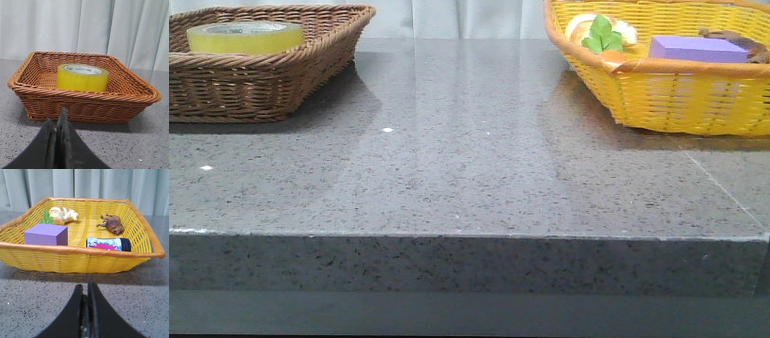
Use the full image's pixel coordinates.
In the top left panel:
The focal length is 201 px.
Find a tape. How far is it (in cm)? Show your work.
Location: (83, 76)
Edge pixels: (57, 75), (107, 79)
Size in pixels = √((107 - 57)² + (79 - 75)²) = 50 px
True size ≈ 10.4 cm
Depth = focal length · true size / size in pixels = 201 · 10.4 / 50 = 41.8 cm
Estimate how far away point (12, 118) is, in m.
0.341
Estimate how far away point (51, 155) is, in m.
0.087
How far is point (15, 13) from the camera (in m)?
0.724
